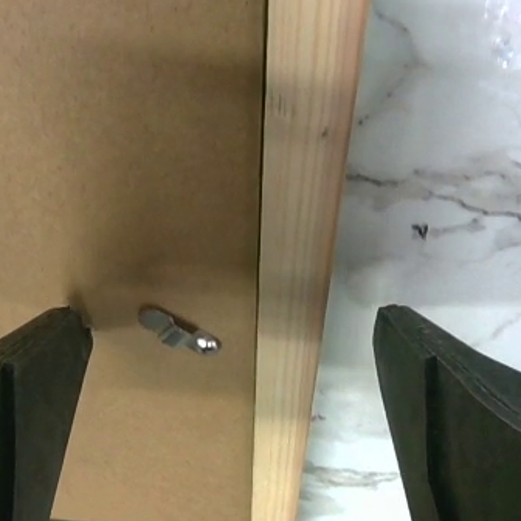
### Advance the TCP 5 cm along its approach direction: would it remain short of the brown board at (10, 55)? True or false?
false

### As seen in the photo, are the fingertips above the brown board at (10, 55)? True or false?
false

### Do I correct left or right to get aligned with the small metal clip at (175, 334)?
left

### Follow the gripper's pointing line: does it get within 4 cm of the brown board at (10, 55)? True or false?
false

